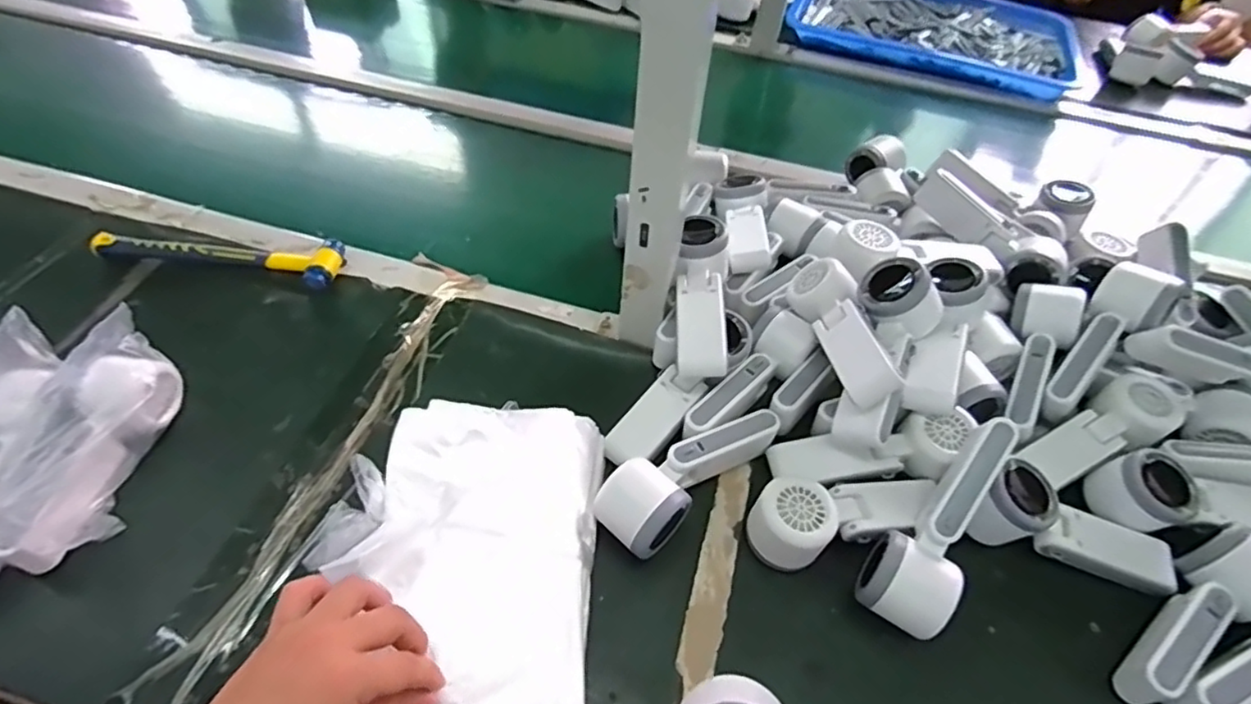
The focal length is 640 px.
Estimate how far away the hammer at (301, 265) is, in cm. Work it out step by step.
Edges: (89, 250), (345, 258)
True span across the line of sight: about 26.2 cm
Span in pixels = sqrt((345 - 89)^2 + (258 - 250)^2) = 256 px
Distance = focal length * true span / span in pixels = 640 * 26.2 / 256 = 65.5 cm
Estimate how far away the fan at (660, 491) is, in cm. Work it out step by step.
Edges: (625, 546), (771, 410)
True span across the line of sight: about 15.8 cm
Span in pixels = sqrt((771 - 625)^2 + (546 - 410)^2) = 200 px
Distance = focal length * true span / span in pixels = 640 * 15.8 / 200 = 50.6 cm
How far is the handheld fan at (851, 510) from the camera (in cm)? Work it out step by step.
Edges: (746, 520), (915, 522)
True span across the line of sight: about 13.1 cm
Span in pixels = sqrt((915 - 746)^2 + (522 - 520)^2) = 169 px
Distance = focal length * true span / span in pixels = 640 * 13.1 / 169 = 49.6 cm
